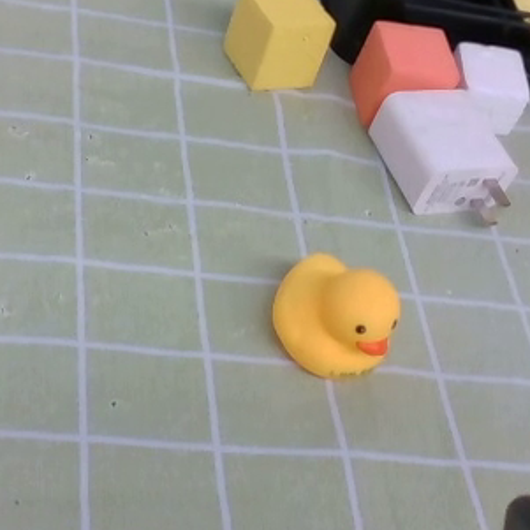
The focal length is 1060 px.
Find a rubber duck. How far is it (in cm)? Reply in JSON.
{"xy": [335, 312], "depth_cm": 38.3}
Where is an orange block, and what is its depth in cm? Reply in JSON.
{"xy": [405, 57], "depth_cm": 48.8}
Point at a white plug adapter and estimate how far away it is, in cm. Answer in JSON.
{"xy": [435, 141], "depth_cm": 46.7}
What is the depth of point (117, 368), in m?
0.381
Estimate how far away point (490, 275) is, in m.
0.464
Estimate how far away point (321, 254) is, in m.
0.416
